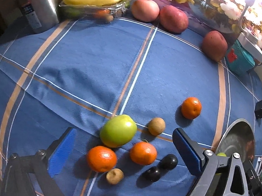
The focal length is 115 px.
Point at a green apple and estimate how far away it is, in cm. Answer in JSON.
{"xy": [118, 130], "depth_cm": 13.6}
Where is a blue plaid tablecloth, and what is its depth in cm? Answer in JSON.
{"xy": [88, 67], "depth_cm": 19.9}
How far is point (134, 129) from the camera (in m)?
0.143
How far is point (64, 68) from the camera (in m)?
0.196
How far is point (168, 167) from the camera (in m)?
0.135
